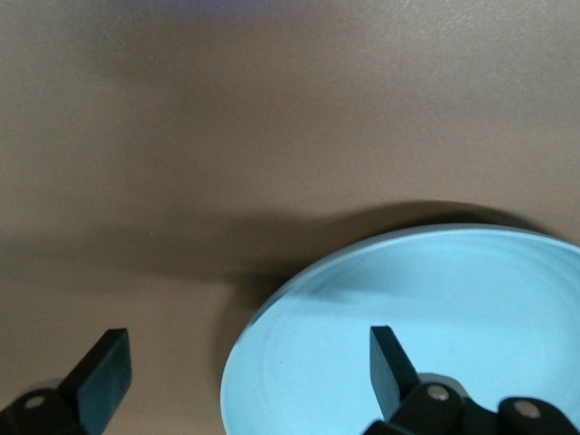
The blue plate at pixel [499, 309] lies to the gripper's right.
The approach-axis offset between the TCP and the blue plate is 0.7 inches.
